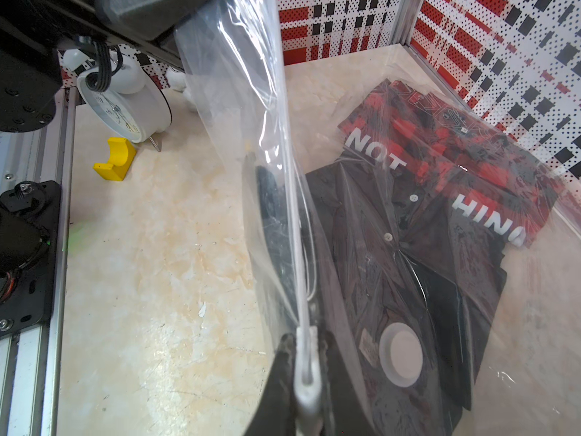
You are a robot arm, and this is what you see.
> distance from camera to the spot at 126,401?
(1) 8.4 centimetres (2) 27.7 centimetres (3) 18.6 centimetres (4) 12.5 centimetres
2
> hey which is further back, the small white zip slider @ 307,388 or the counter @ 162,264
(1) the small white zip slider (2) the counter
2
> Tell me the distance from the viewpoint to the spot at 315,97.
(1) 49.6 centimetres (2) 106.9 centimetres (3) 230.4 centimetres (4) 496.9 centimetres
1
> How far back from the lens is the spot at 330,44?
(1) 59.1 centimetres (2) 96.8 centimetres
1
